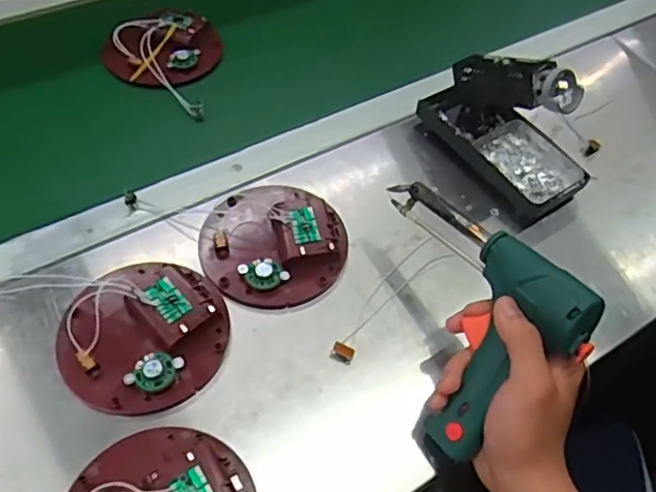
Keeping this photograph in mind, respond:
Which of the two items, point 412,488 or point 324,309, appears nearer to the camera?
point 412,488

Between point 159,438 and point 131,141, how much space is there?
34.20 inches

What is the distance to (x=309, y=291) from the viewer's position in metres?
0.496

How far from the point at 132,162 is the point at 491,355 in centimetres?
95.3

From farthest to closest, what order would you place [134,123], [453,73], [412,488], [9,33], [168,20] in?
[134,123] → [9,33] → [168,20] → [453,73] → [412,488]

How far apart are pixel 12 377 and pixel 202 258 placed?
0.530 feet

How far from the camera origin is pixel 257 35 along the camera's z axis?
1163 millimetres

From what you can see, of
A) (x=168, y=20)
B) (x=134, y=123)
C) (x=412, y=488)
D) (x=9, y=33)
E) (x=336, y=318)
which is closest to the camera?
(x=412, y=488)

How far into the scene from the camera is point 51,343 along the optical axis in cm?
45.8

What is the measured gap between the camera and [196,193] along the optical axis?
56.5 centimetres

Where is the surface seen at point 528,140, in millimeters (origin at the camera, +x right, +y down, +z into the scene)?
(205, -108, 619)

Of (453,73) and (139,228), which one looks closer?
(139,228)

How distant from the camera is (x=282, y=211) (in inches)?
20.75

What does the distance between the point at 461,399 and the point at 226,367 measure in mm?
172

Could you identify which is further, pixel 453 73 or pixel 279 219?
pixel 453 73

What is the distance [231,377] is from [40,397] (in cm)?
13.1

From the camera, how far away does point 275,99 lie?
123.7cm

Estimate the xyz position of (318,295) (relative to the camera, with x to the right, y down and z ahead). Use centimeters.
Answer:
(-0.7, 4.0, 49.9)

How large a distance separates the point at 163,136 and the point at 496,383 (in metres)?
0.958

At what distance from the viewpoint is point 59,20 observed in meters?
1.068

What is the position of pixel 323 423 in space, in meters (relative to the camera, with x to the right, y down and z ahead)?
(-0.003, 0.128, 0.445)

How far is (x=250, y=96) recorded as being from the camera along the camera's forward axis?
122.3 cm

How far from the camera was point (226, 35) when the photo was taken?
3.771 feet
